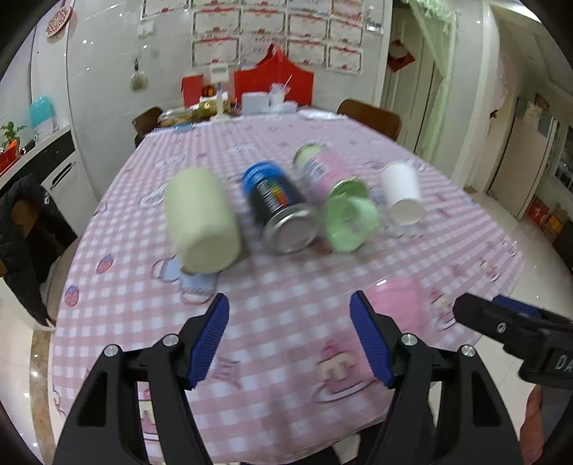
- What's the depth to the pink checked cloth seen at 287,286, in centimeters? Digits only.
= 21.3
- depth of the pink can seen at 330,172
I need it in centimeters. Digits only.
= 26.8
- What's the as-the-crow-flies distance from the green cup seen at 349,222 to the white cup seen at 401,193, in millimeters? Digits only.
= 107
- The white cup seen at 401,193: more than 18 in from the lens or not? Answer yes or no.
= no
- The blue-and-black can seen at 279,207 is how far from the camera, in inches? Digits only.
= 8.0
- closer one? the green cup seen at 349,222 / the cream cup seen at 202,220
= cream cup
